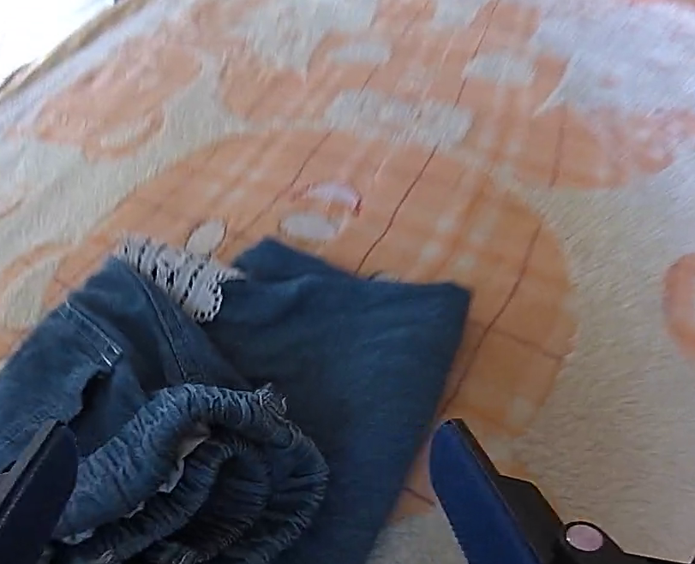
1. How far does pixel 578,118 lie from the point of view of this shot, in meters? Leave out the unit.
0.316
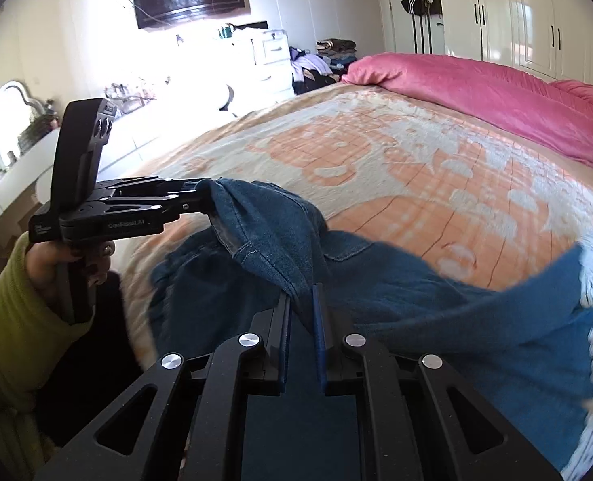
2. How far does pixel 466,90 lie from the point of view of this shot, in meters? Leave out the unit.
0.509
